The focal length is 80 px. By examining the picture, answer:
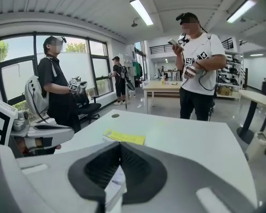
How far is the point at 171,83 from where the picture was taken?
1.659m

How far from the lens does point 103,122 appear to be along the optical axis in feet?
1.630

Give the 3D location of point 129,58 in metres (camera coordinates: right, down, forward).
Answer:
(-0.118, -2.081, 3.177)

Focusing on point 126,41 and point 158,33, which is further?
point 126,41

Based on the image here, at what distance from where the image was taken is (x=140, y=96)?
12.170 ft

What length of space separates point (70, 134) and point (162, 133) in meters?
0.363

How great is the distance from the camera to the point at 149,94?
3.686 m

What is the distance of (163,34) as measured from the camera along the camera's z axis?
2.723 meters

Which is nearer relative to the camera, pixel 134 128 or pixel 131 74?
pixel 134 128

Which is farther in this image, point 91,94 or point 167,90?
point 91,94

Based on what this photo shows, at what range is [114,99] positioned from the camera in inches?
128.50

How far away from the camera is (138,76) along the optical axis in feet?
14.246

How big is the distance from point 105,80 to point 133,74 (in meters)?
1.262

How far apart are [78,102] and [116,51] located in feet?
9.126

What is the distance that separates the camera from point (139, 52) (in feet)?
16.820

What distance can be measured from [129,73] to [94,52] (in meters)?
1.636

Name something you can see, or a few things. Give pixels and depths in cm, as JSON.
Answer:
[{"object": "yellow strip", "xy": [125, 138], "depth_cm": 34.4}]

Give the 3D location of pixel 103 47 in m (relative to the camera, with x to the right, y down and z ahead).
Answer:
(-1.154, -2.436, 2.710)
